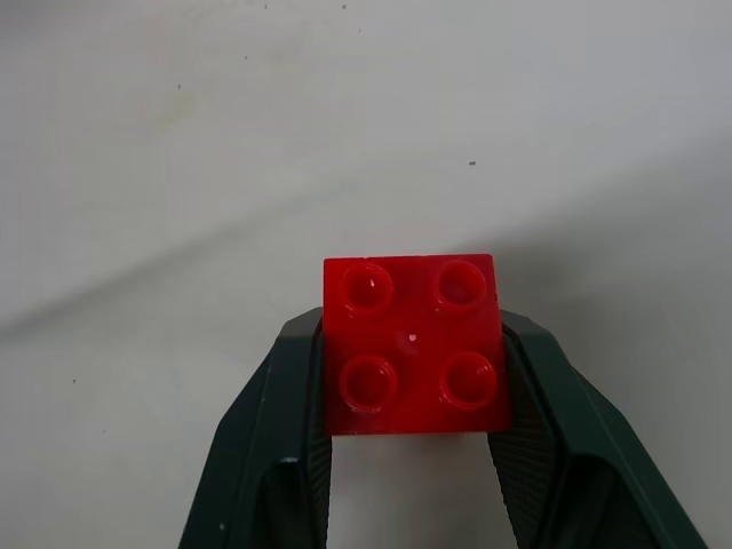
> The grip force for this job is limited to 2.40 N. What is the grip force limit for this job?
The grip force limit is 2.40 N.
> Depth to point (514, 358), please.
7 centimeters
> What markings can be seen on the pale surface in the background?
It has a few small dark specks scattered across it.
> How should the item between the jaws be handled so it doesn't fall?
Keep the jaws closed evenly on its two opposite sides and move it steadily.
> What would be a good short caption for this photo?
Red studded block held in a gripper
